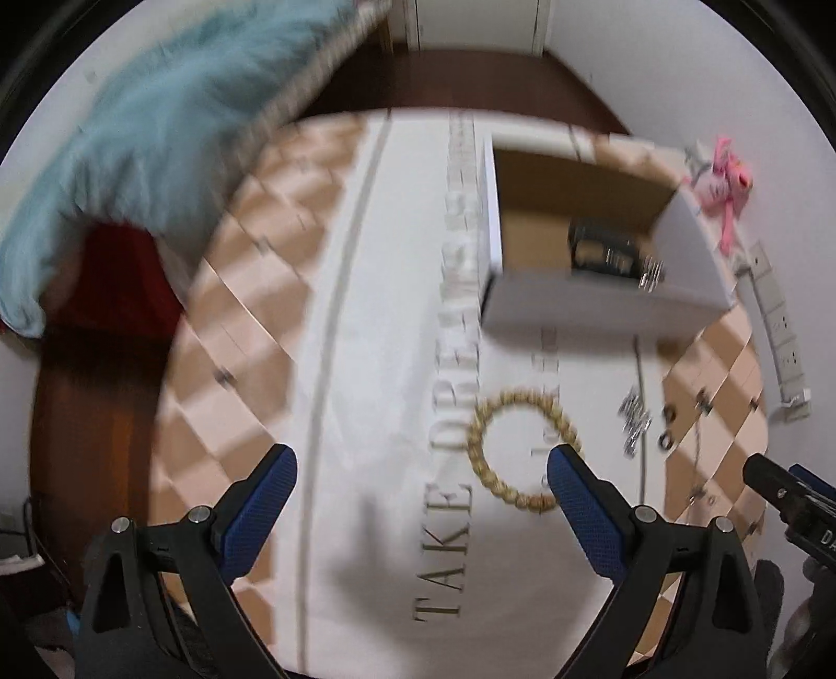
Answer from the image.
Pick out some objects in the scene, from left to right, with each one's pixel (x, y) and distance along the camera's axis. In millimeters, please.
beaded bracelet: [485, 410]; 193 mm
white cardboard box: [531, 194]; 224 mm
black plastic object: [595, 248]; 190 mm
silver metal clip: [638, 420]; 184 mm
silver metal clip: [653, 273]; 218 mm

